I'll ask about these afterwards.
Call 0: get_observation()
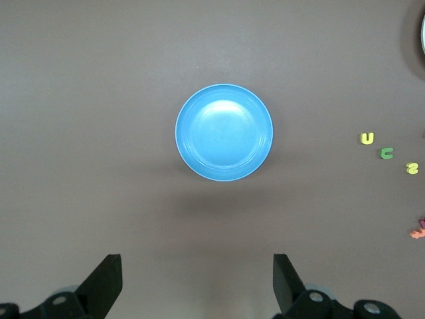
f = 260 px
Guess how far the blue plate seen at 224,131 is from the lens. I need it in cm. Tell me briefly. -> Maybe 53.7 cm.
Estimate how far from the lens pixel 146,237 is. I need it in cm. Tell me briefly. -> About 59.8 cm from the camera.
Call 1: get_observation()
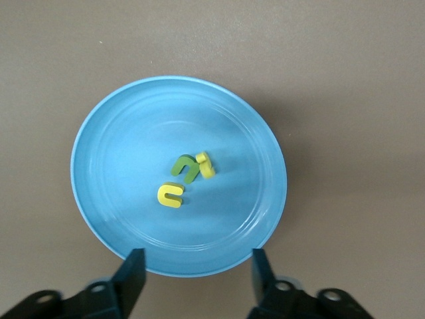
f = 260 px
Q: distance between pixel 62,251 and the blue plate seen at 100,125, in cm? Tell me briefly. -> Roughly 16.4 cm.
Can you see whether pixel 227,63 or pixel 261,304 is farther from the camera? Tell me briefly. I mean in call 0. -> I'd go with pixel 261,304.
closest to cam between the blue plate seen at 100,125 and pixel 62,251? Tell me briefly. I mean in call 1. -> The blue plate seen at 100,125.
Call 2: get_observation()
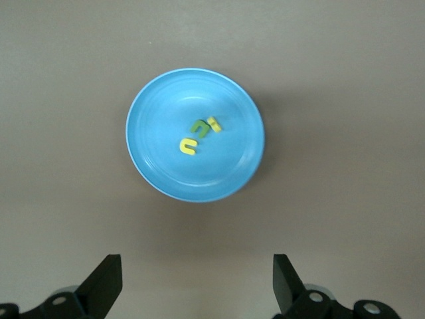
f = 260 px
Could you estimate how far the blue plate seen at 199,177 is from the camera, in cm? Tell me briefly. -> Approximately 40.3 cm.
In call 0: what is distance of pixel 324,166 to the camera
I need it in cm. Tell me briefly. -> Estimated at 55.5 cm.
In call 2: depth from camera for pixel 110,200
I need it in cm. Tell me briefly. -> I'd say 43.6 cm.
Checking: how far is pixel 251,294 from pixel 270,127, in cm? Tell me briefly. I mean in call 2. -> Straight line: 32.8 cm.
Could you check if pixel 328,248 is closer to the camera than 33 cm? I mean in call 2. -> No
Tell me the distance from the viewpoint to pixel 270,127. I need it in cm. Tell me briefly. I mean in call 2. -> That's 37.9 cm.
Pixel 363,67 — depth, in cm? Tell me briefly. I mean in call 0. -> 51.1 cm, roughly.
